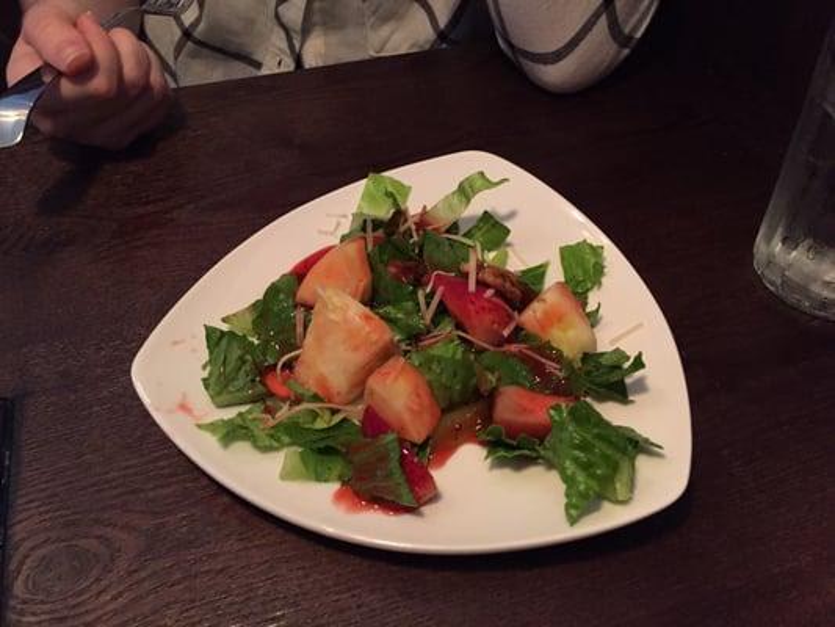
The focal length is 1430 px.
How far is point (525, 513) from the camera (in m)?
0.61
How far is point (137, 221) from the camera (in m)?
0.78
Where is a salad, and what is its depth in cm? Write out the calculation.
Location: (426, 358)
Edge pixels: (207, 339), (643, 367)
Size in pixels = √((643 − 207)² + (367 − 339)²) = 437 px
Real size ≈ 19.8 cm
Distance = focal length × real size ÷ size in pixels = 1430 × 19.8 ÷ 437 = 64.8 cm
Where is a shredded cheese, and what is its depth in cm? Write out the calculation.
Location: (315, 408)
Edge pixels: (265, 420), (364, 406)
Size in pixels = √((364 − 265)² + (420 − 406)²) = 100 px
Real size ≈ 4.5 cm
Distance = focal length × real size ÷ size in pixels = 1430 × 4.5 ÷ 100 = 64.3 cm
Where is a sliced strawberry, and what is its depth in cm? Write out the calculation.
Location: (475, 309)
Edge pixels: (434, 276), (505, 336)
Size in pixels = √((505 − 434)² + (336 − 276)²) = 93 px
Real size ≈ 4.3 cm
Distance = focal length × real size ÷ size in pixels = 1430 × 4.3 ÷ 93 = 66.1 cm
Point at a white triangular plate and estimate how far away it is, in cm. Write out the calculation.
Location: (466, 477)
Edge pixels: (137, 359), (686, 402)
Size in pixels = √((686 − 137)² + (402 − 359)²) = 551 px
Real size ≈ 25.0 cm
Distance = focal length × real size ÷ size in pixels = 1430 × 25.0 ÷ 551 = 64.9 cm
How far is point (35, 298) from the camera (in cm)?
73.1
